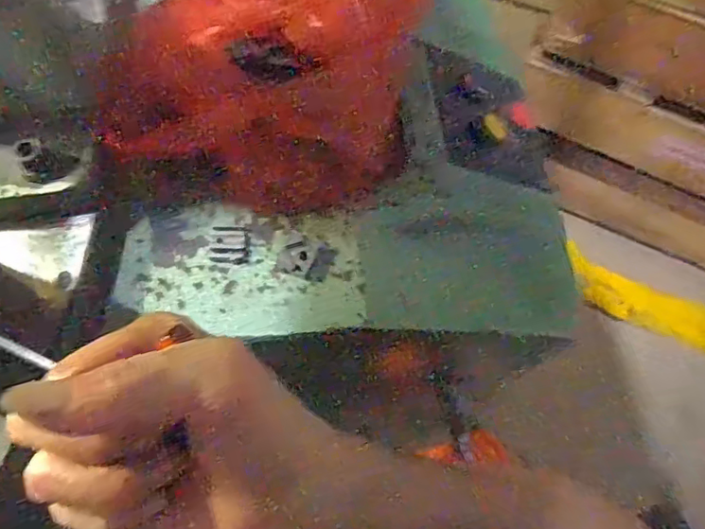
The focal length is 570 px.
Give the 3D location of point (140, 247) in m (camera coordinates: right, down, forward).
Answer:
(-0.144, -0.011, 0.374)

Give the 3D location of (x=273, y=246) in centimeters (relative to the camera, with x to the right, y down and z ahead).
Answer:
(-5.4, -1.2, 37.5)

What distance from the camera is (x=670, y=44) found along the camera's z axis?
1.268 meters

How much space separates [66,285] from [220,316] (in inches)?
3.69

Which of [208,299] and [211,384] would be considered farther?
[208,299]

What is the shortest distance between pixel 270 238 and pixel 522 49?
126.0 centimetres

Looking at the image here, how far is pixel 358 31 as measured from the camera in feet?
1.424

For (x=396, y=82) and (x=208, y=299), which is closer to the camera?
(x=208, y=299)

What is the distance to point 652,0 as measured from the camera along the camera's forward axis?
1.240 meters

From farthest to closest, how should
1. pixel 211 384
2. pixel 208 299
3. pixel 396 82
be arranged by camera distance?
pixel 396 82, pixel 208 299, pixel 211 384

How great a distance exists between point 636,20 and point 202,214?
1.234 m

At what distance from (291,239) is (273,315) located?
0.054 meters

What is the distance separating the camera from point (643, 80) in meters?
1.344

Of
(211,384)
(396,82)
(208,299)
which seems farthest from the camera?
(396,82)

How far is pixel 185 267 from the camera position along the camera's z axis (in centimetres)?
36.9

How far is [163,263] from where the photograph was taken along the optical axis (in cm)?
37.0

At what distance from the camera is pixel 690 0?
1.197 metres

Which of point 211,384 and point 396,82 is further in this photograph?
point 396,82

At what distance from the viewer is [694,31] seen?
121.2cm

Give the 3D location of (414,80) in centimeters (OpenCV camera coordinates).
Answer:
(4.4, -13.8, 43.3)

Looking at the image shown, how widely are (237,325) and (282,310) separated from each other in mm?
29

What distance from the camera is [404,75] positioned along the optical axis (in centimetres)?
43.2

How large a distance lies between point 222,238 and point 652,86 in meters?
1.272
